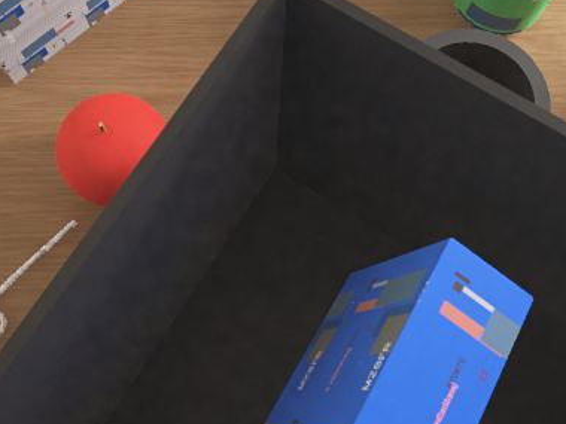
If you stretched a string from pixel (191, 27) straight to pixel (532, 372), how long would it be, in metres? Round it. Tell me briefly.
About 0.31 m.

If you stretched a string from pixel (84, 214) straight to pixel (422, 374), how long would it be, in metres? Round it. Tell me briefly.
About 0.29 m.

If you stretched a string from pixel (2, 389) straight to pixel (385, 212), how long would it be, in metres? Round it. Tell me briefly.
About 0.25 m.

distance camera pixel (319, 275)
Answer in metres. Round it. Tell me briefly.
Its depth is about 0.46 m.

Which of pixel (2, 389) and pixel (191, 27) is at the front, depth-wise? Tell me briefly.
Pixel (2, 389) is nearer the lens.

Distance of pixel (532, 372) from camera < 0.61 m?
yes

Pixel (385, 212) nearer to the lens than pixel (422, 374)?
no

